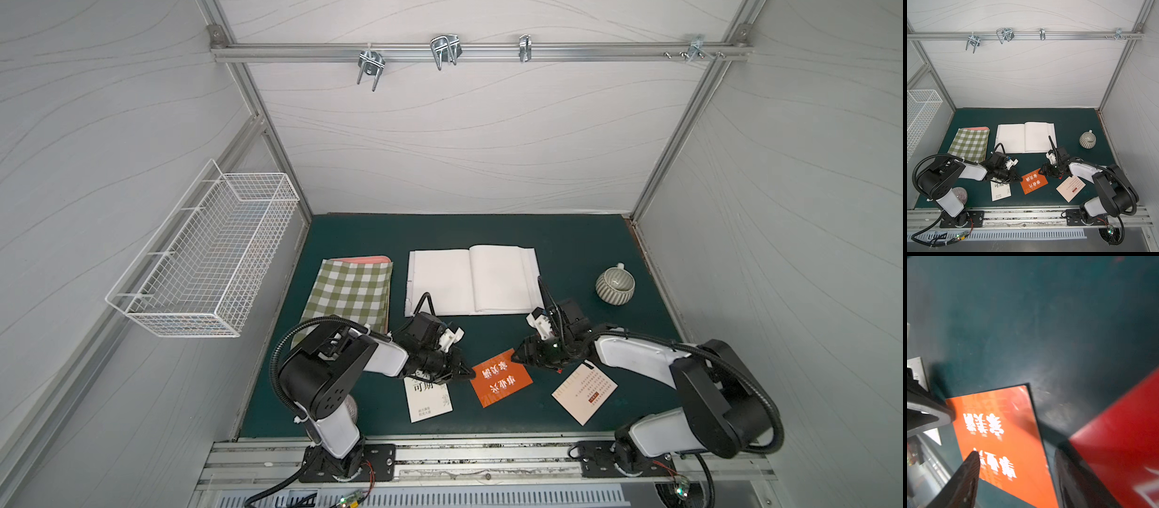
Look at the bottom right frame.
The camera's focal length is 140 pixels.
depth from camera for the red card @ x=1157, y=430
7.2 centimeters
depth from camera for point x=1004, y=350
10.7 centimeters
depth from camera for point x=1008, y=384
11.3 centimeters
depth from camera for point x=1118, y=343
7.3 centimeters
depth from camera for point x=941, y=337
14.9 centimeters
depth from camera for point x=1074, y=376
8.6 centimeters
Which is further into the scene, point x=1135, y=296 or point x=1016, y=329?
Point x=1016, y=329
